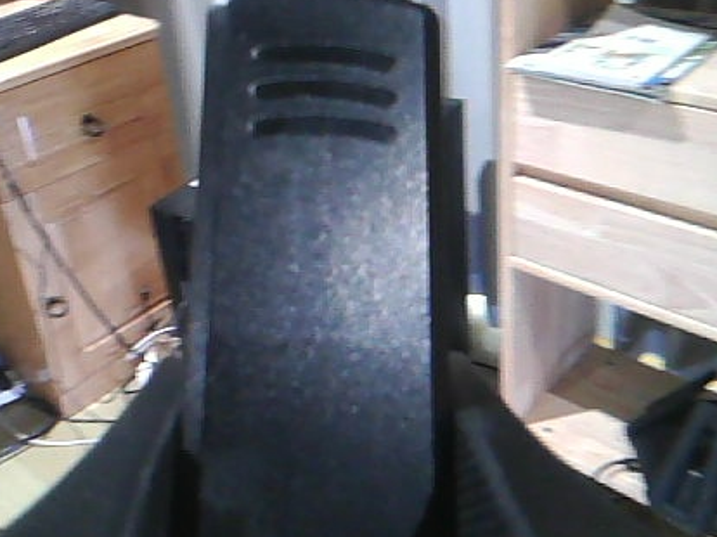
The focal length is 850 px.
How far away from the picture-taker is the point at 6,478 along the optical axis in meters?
1.62

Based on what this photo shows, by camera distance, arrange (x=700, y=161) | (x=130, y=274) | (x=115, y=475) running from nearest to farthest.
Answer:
1. (x=115, y=475)
2. (x=700, y=161)
3. (x=130, y=274)

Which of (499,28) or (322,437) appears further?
(499,28)

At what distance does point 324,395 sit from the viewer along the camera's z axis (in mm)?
115

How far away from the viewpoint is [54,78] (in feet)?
4.62

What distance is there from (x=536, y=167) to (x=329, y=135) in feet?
3.52

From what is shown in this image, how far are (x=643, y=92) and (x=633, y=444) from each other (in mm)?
616

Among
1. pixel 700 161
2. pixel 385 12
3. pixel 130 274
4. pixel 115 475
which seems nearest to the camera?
pixel 115 475

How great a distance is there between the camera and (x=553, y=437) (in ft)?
4.31

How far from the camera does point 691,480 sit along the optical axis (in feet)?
4.12

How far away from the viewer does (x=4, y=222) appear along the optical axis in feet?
4.76

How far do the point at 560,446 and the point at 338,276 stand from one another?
123.7 cm

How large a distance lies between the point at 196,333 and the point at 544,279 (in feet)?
4.17

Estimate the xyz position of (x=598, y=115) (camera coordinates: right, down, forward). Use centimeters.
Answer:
(29.3, -18.9, 106.0)

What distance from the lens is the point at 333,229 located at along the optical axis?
0.401 ft

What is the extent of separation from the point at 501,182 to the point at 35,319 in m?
0.89

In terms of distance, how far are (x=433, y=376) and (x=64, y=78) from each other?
143.8 cm

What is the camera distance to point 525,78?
43.27 inches

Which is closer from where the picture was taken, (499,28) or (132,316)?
(499,28)

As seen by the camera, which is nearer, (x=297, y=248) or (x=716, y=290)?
(x=297, y=248)

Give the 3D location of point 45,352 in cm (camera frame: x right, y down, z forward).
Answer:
(-58.1, 15.5, 159.8)

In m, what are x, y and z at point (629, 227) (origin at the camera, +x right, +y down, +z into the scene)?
(0.341, -0.053, 1.108)

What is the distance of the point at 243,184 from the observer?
0.12 m
